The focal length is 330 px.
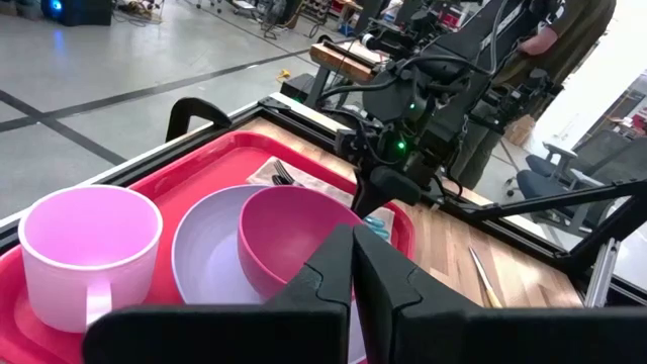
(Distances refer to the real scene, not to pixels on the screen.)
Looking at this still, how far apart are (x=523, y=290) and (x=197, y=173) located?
0.57 m

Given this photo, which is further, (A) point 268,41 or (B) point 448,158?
(A) point 268,41

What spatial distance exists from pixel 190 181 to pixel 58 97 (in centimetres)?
207.7

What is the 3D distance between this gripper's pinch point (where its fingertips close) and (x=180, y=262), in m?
0.25

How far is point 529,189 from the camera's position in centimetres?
233.6

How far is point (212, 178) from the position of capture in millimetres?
477

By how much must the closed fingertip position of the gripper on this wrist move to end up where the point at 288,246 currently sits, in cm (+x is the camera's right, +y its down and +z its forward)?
(-5.3, 5.2, 27.3)

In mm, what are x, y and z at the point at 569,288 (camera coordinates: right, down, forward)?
(471, 200, 625)

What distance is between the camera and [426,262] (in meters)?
0.52

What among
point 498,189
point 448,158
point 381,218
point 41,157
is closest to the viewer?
point 381,218

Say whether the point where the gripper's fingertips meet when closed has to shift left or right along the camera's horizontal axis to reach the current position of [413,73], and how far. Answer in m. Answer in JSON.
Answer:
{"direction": "right", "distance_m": 0.097}

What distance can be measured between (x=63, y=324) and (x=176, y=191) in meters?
0.21

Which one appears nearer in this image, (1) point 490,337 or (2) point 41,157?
(1) point 490,337

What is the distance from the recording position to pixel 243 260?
0.960ft

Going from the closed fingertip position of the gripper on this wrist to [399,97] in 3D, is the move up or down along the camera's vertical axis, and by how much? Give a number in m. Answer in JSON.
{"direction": "up", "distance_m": 0.125}

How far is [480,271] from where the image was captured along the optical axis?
555 mm

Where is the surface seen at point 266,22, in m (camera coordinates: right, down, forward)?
(-0.918, -2.507, 5.032)

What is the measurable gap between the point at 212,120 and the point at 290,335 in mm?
582

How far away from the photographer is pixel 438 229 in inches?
24.34

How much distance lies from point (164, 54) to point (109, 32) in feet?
1.60

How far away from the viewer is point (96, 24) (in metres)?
2.97

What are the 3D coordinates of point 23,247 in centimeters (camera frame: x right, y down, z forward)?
(-19.0, 3.9, 20.3)

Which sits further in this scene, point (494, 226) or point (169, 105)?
point (169, 105)

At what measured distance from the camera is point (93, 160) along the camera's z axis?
5.285 ft

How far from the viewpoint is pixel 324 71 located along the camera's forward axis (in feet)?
5.78

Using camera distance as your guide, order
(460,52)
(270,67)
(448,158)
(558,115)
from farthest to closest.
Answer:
(558,115) > (270,67) > (448,158) > (460,52)

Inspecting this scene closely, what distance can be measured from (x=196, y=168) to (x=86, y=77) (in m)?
2.35
